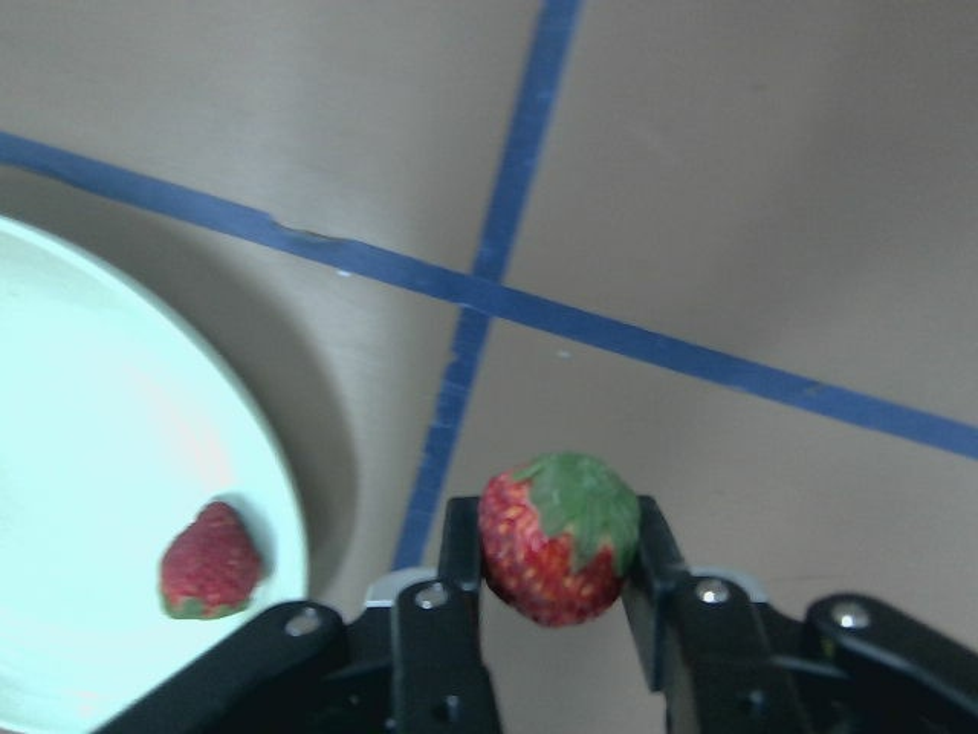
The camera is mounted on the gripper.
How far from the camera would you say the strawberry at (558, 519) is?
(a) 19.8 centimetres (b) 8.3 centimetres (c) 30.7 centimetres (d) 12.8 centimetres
d
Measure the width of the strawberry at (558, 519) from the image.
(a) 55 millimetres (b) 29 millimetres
b
